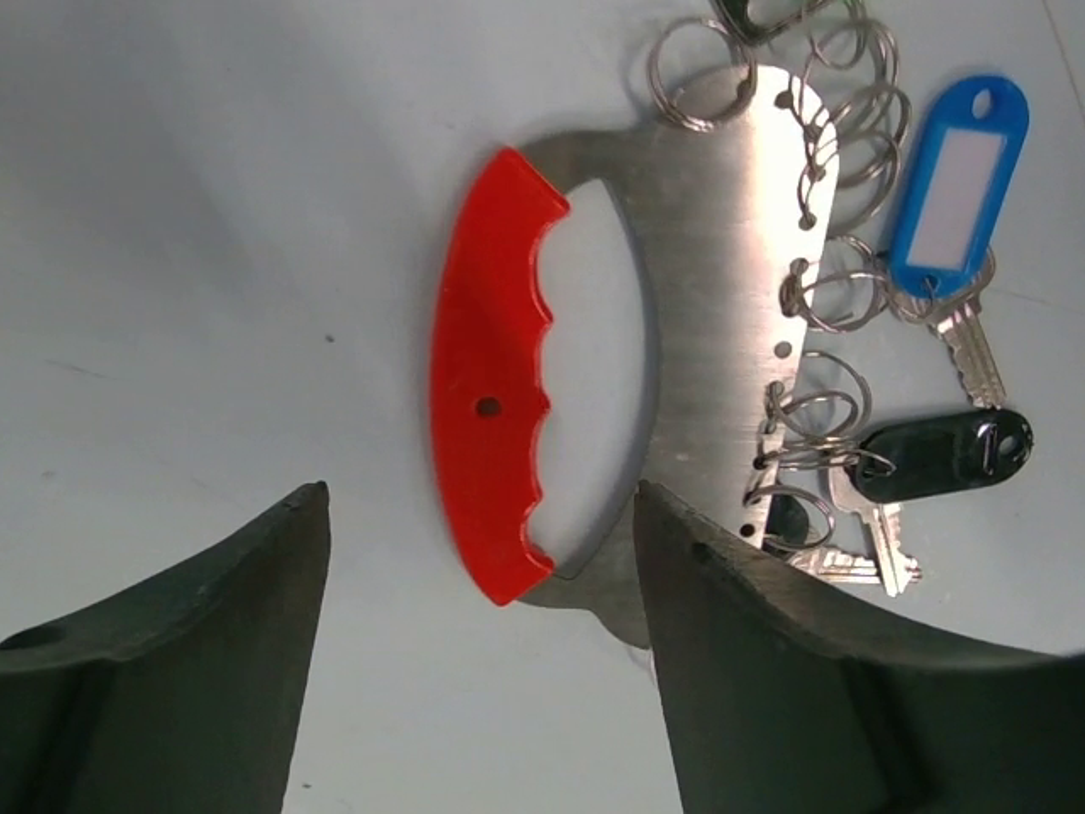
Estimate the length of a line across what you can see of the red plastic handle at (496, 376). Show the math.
Physical span ≈ 2.7 cm
Endpoints: (430, 374), (540, 378)
Apparent span = √((540 − 430)² + (378 − 374)²) = 110 px
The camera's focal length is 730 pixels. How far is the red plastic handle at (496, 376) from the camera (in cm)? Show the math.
Depth = focal length × physical span ÷ apparent span = 730 × 2.7 ÷ 110 = 17.9 cm
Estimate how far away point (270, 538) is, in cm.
10.9
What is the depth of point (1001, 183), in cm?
16.6
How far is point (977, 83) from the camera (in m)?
0.16
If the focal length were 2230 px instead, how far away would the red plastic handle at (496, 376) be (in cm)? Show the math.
Depth = focal length × physical span ÷ apparent span = 2230 × 2.7 ÷ 110 = 54.7 cm
